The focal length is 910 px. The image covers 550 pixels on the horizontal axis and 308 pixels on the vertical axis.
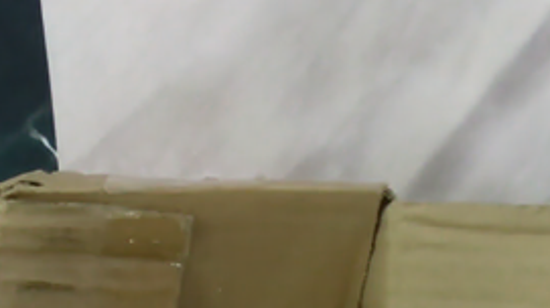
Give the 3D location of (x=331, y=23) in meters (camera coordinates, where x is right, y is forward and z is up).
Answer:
(0.023, 0.399, 0.055)

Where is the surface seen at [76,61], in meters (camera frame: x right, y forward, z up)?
(-0.082, 0.377, 0.039)

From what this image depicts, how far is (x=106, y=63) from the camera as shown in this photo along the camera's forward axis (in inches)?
14.95

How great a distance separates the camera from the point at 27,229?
22.8cm

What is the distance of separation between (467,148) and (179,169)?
0.405ft

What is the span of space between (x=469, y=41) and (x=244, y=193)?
201 millimetres

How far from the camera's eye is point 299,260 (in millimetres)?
236

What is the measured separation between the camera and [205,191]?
9.41 inches

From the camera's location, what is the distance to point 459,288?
240 millimetres

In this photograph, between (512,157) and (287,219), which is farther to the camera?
(512,157)

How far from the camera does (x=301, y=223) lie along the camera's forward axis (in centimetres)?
23.5

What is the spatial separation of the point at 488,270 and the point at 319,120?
16.5 cm

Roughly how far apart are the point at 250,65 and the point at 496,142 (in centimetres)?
11.0

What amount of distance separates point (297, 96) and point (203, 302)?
17.2cm

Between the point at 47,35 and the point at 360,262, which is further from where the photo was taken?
the point at 47,35

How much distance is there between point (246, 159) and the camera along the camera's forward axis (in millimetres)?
388

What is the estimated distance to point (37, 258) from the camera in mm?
229

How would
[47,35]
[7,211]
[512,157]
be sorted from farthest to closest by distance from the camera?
[512,157], [47,35], [7,211]

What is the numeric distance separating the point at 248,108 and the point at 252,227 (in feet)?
0.526

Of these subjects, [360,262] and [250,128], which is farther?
[250,128]

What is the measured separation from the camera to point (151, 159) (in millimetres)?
381

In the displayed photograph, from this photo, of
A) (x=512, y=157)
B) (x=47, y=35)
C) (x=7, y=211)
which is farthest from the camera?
(x=512, y=157)

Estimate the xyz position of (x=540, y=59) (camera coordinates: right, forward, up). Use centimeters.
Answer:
(11.2, 41.6, 4.0)
